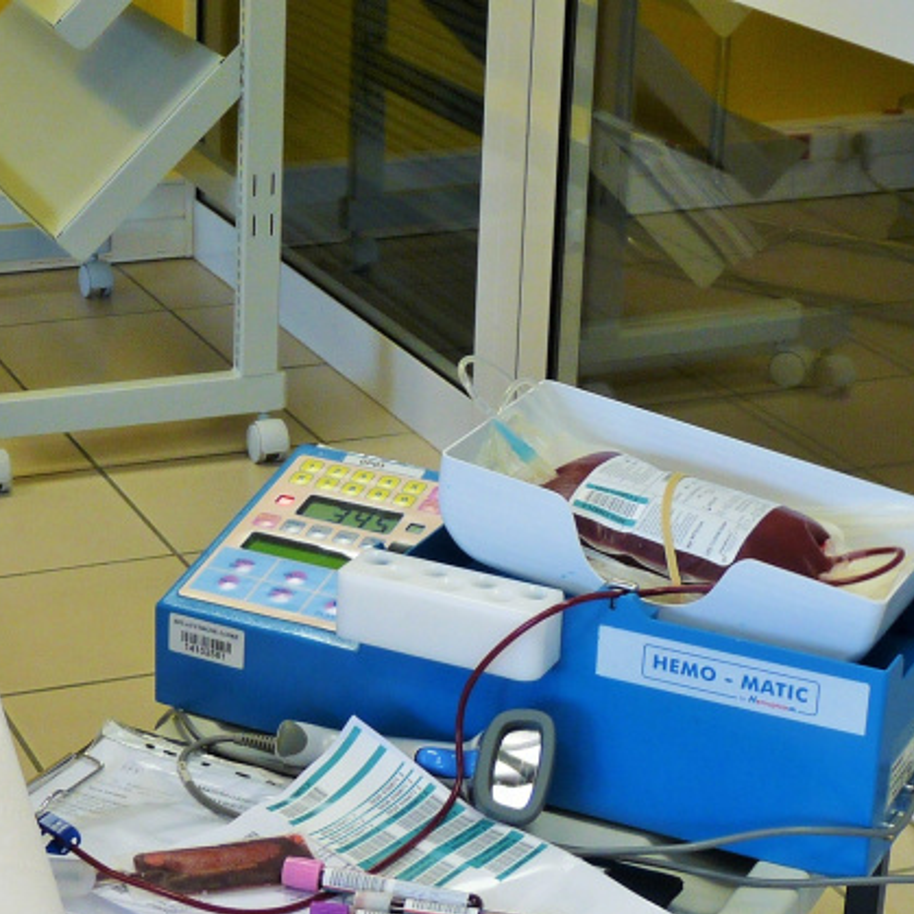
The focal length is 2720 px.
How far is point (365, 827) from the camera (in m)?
1.218
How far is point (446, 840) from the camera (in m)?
1.210
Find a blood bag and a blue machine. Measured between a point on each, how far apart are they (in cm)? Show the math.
Blood bag: at (690, 522), depth ~ 123.3 cm
Blue machine: at (603, 683), depth ~ 121.2 cm
Offset in the image plane ~ 8.4 cm
Depth offset = 123.3 - 121.2 = 2.1 cm
Total distance = sqrt(offset in the image plane**2 + depth offset**2) = sqrt(8.4**2 + 2.1**2) = 8.7 cm
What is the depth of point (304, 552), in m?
1.377
